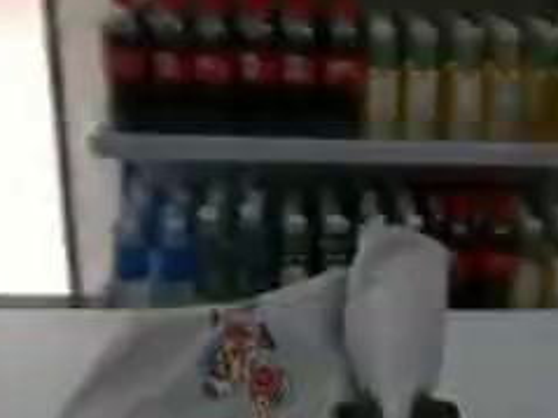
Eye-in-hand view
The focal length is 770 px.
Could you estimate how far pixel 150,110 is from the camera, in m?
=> Estimated at 1.342 m.
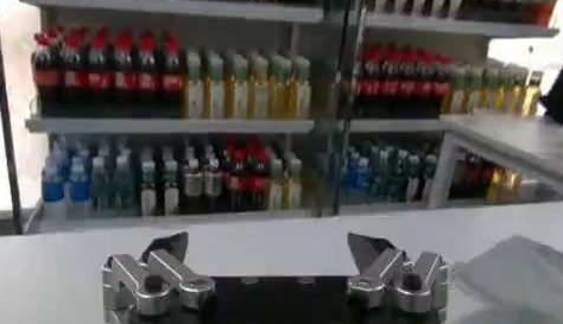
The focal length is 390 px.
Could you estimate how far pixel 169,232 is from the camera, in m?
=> Estimated at 0.493 m.
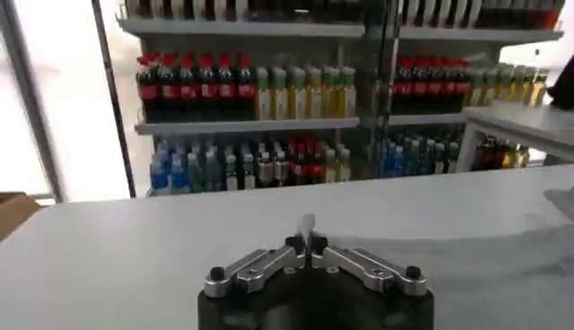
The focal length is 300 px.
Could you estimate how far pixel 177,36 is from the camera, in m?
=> Estimated at 1.321 m.
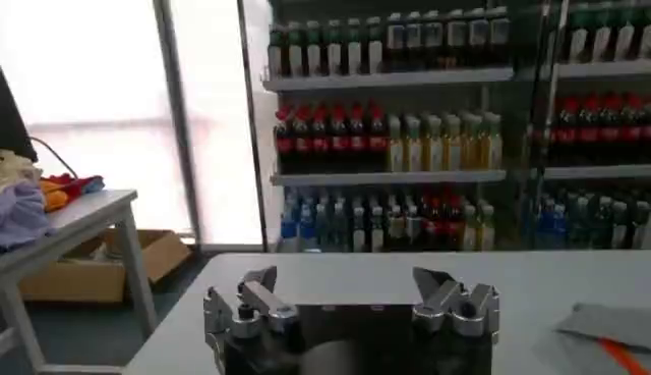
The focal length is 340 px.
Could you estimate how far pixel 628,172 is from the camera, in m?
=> Estimated at 1.183 m.
